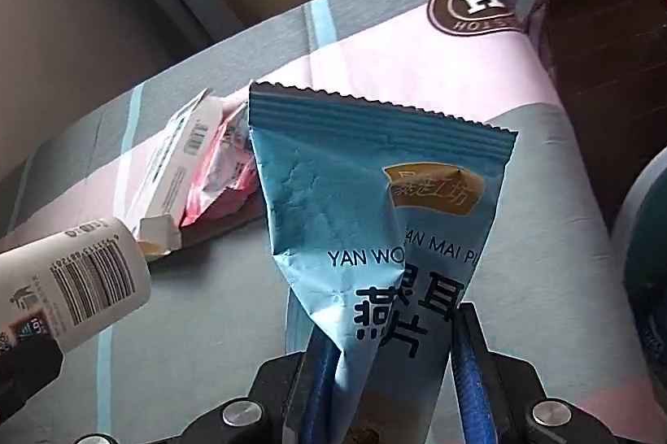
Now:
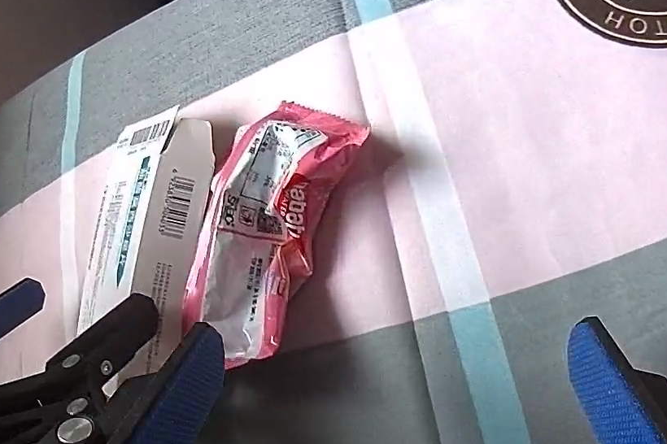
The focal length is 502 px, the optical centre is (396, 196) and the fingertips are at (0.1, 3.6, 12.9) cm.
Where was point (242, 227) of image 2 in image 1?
[235, 144]
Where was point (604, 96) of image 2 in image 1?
[447, 65]
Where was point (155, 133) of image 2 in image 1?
[190, 107]
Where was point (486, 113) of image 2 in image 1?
[380, 84]
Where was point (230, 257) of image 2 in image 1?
[226, 156]
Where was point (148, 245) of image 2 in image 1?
[174, 161]
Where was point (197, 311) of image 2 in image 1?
[198, 188]
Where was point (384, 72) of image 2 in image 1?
[327, 72]
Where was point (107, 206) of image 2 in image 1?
[153, 157]
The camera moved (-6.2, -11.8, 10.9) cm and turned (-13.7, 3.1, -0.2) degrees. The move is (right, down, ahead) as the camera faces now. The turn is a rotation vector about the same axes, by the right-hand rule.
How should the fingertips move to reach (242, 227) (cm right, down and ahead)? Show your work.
Match in image 1: (235, 144)
Lens distortion: small
With the camera's turn undone = (235, 144) rotated by (13.7, -3.1, 0.2) degrees = (195, 14)
Parallax in y = 14 − 227 = -213 px
Pixels from centre = 14 − 196 = -182 px
Depth = (focal length × move down − pixels from centre × move ahead) ÷ parallax = (502 × (-11.8) − (-182) × 10.9) ÷ (-213) = (-5923.6 − (-1983.8)) ÷ (-213) = -3939.8 ÷ (-213) = 18.5 cm
Right of the camera ≈ -5.9 cm
Down from the camera ≈ 1.2 cm
Offset = (right, down, depth) − fingertips = (-5.9, 1.2, 18.5) − (0.1, 3.6, 12.9) = (-6.0, -2.4, 5.6) cm
Between the fingers? no
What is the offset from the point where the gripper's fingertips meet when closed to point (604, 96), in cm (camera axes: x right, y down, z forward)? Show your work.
Match in image 1: (447, 65)
Lens distortion: too large to triangulate
Estimated depth ≈ 17.5 cm
Right of the camera ≈ 7.8 cm
Down from the camera ≈ -3.8 cm
Offset = (right, down, depth) − fingertips = (7.8, -3.8, 17.5) − (0.1, 3.6, 12.9) = (7.7, -7.4, 4.6) cm
Between the fingers? no
